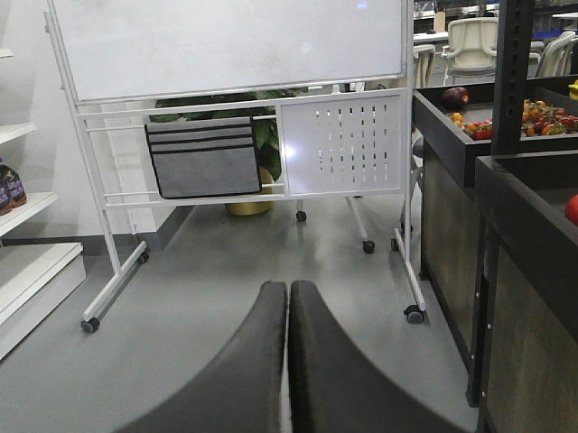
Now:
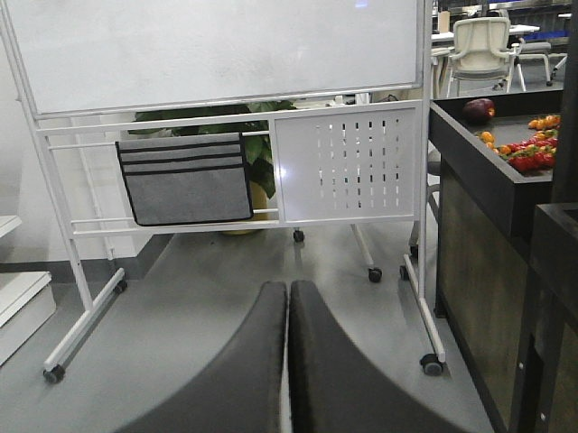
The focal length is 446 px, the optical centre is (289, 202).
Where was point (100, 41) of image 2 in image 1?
[134, 38]
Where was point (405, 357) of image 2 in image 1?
[393, 310]
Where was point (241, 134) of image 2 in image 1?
[252, 118]
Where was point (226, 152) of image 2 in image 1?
[239, 134]
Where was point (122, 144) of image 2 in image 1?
[150, 127]
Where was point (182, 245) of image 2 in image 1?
[196, 224]
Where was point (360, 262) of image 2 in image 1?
[356, 236]
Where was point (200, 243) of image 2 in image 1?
[212, 222]
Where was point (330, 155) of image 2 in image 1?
[328, 136]
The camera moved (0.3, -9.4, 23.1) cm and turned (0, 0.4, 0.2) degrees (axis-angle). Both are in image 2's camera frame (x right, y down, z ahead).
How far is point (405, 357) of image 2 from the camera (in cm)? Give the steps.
In image 1: (393, 310)
Lens distortion: small
With the camera's turn undone = (393, 310) rotated by (0, -0.4, -0.2) degrees = (390, 309)
Parallax in y = 309 − 357 = -48 px
Pixels from centre = 309 − 202 = 107 px
Depth = (focal length × move down − pixels from centre × move ahead) ÷ parallax = (446 × (-9.4) − 107 × 23.1) ÷ (-48) = (-4192.4 − 2471.7) ÷ (-48) = -6664.1 ÷ (-48) = 138.8 cm
